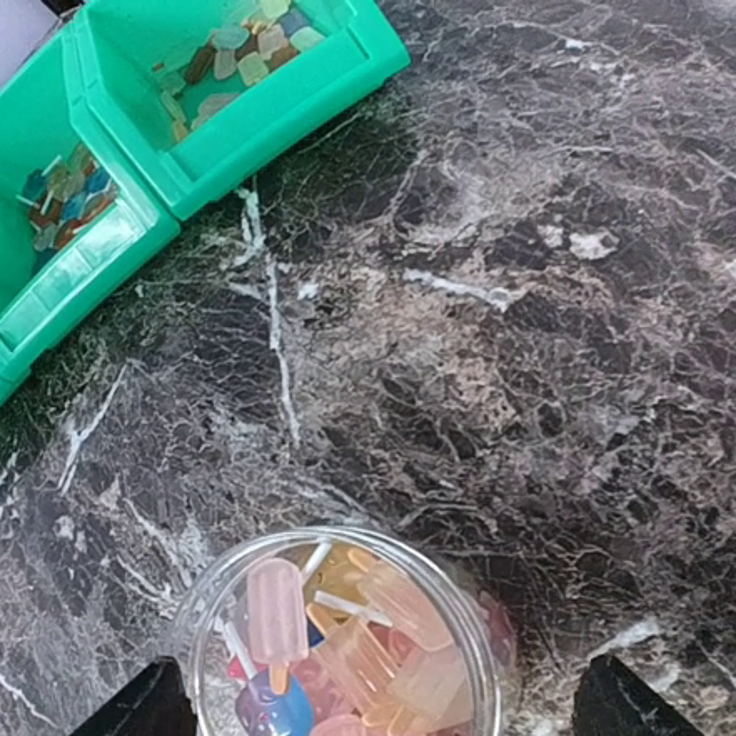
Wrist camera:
Q: I want a half-size crop that includes the jar at (488, 675). Which half do I discard, left or right?
A: left
Q: Suppose someone pokes the green bin at (124, 37) so it slides right in the picture; does it go away from the centre or toward the centre of the frame?
A: toward the centre
